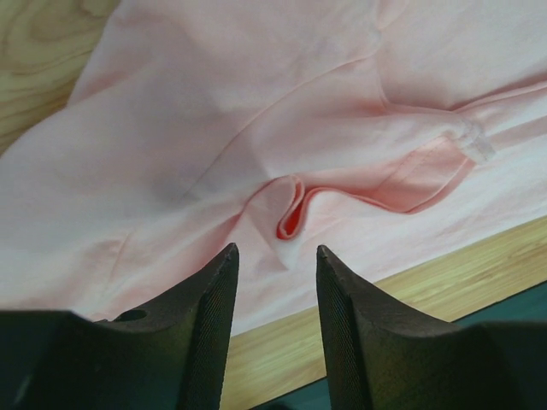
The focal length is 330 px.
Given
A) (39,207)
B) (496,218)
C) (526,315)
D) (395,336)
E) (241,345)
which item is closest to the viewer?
(395,336)

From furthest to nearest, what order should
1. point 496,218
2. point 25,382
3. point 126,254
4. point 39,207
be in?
point 496,218 → point 126,254 → point 39,207 → point 25,382

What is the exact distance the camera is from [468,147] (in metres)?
0.157

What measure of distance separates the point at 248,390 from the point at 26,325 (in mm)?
372

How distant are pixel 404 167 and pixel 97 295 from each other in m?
0.167

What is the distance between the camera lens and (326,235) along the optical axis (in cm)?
21.1

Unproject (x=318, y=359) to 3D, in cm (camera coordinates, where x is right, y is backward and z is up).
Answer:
(4.0, -33.8, -15.5)

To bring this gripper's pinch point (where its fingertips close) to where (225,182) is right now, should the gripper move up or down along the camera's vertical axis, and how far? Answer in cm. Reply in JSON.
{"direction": "up", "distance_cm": 3.1}

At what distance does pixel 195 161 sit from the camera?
13.5 centimetres

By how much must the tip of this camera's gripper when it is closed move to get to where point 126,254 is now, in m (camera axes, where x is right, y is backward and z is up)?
(-0.073, -0.011, -0.002)

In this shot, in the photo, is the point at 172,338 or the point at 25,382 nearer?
the point at 25,382

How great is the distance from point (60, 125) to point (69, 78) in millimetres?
27

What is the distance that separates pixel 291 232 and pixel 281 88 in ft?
0.212

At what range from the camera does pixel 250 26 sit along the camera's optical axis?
120mm

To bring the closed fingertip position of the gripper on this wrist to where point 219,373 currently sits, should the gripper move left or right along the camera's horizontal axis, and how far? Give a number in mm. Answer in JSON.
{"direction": "left", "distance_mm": 18}

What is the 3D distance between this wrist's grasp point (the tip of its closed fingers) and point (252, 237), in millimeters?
45

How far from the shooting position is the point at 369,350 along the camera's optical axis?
0.211ft

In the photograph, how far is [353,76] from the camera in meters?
0.144

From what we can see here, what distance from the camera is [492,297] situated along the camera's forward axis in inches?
12.84

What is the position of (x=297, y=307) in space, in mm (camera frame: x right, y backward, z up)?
(15, -262, -78)

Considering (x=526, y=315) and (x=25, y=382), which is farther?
(x=526, y=315)

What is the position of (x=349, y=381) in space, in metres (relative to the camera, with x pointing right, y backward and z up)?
(0.017, -0.081, -0.042)

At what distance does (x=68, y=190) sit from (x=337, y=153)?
109 millimetres

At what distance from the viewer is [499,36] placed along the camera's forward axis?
0.498ft

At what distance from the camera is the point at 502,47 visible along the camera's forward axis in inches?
6.12

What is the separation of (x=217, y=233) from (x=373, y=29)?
0.400ft

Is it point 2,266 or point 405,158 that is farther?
point 405,158
